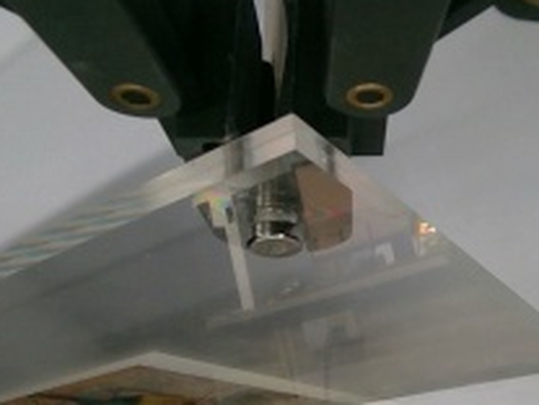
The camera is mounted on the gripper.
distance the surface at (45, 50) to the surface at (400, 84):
14.4 cm
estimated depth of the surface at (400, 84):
6.8 cm
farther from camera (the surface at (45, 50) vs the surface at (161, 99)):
the surface at (45, 50)
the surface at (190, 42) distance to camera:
7.9 cm
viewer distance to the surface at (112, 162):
20.9 cm
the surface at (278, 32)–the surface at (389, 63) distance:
2.8 cm
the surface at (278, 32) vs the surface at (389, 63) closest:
the surface at (389, 63)
